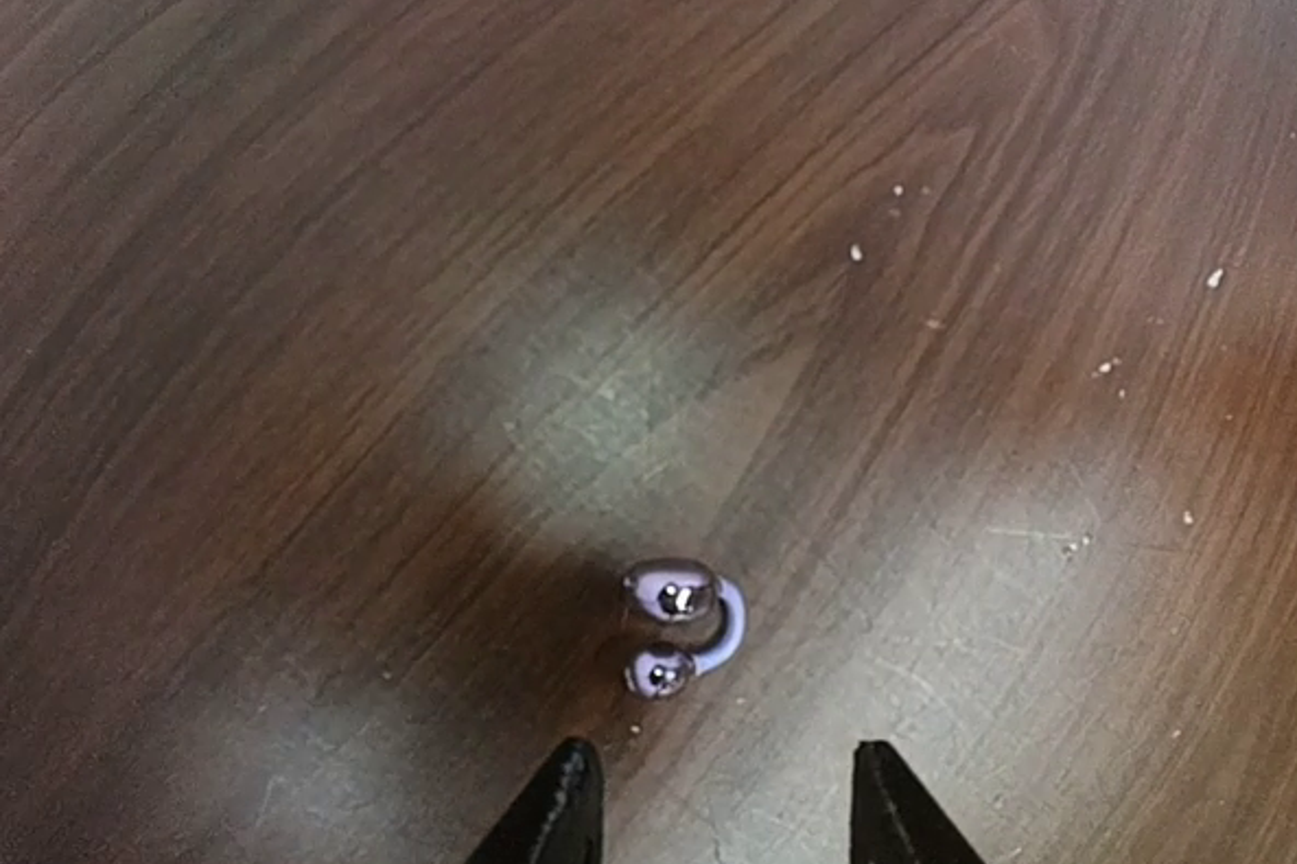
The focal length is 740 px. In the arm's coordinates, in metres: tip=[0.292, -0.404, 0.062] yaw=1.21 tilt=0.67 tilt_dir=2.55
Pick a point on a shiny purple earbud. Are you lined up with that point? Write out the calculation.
Shiny purple earbud: pixel (668, 589)
Where the gripper would land, going straight down: (680, 706)
Offset right in the picture ≈ -0.003 m
Offset up in the picture ≈ 0.026 m
Picture right, in the arm's axes = (cos(yaw), sin(yaw)) = (cos(1.21), sin(1.21)) = (0.353, 0.936)
Picture up, in the arm's axes = (-sin(yaw), cos(yaw)) = (-0.936, 0.353)
Move = offset right × picture right + offset up × picture up = -0.003 × (0.353, 0.936) + 0.026 × (-0.936, 0.353) = (-0.025, 0.006) m
New position = tip + move = (0.292, -0.404) + (-0.025, 0.006) = (0.267, -0.398) m
Length of the move = √((-0.025)² + 0.006²) = 0.026 m
Lined up (within 0.02 m)? 0.026 ≥ 0.02, so no
